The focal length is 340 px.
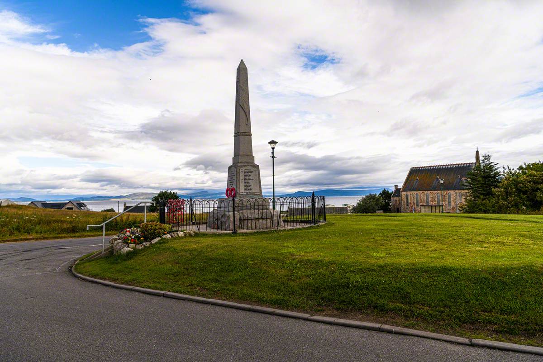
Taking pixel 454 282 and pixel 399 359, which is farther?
pixel 454 282

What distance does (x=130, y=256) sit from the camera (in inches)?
472

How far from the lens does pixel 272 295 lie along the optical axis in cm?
729

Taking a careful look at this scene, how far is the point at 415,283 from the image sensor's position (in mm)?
6770

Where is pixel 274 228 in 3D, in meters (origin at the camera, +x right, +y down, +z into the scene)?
(0.16, 2.28, 16.52)

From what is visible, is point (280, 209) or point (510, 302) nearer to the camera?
point (510, 302)

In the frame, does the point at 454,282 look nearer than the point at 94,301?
Yes

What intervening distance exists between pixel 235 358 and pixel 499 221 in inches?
686

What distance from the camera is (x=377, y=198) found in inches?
2815

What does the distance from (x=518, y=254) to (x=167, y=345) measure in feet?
26.1

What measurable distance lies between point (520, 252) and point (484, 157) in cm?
4483

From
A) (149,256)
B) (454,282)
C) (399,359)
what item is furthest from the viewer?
(149,256)

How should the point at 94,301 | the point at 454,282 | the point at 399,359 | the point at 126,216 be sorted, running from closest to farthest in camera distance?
1. the point at 399,359
2. the point at 454,282
3. the point at 94,301
4. the point at 126,216

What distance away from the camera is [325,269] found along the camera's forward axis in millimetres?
8000

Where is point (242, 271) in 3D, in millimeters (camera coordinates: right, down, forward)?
(-746, 2317, 8766)

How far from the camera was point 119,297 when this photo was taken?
807 centimetres

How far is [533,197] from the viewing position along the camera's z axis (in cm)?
3312

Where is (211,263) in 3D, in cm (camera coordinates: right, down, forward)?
(-170, 232, 970)

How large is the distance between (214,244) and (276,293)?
511cm

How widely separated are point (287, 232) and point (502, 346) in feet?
34.4

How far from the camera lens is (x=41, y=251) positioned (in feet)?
53.6

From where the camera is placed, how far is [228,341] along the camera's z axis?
5238mm

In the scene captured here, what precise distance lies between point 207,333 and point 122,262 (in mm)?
7268
